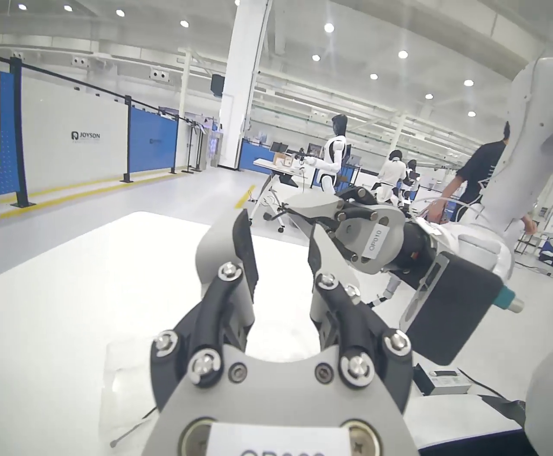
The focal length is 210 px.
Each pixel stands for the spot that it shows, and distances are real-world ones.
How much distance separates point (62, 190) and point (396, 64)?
20.090 feet

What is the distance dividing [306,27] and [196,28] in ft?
7.698

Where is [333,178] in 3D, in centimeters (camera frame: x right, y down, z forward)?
(65.6, -62.7, 261.0)

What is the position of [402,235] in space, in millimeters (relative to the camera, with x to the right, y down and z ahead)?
(120, 7, 205)

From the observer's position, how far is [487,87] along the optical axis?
156.50 inches

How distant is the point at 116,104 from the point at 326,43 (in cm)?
430.2

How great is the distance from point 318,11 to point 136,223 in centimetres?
523.0

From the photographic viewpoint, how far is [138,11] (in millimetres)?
3773

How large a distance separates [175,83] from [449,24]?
217.57 inches

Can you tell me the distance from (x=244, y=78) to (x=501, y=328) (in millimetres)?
5361

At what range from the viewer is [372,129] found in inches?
215.83

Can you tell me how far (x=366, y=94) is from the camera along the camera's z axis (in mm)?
5024

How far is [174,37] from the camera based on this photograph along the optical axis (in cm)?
422.2

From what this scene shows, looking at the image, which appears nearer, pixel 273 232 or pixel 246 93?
pixel 273 232

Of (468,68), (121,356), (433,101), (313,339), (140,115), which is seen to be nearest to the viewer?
(121,356)

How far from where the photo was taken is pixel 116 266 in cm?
38.9

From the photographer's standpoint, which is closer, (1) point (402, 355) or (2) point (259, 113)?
(1) point (402, 355)

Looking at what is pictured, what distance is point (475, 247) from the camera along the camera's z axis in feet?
0.742

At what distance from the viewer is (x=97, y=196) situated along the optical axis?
7.200 feet

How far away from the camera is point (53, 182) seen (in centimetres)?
182.6

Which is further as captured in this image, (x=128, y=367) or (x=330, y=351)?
(x=128, y=367)

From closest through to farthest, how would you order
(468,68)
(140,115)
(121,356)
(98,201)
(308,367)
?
(308,367)
(121,356)
(98,201)
(140,115)
(468,68)

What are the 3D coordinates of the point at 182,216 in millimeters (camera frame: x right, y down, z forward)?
(-1108, -132, 2307)
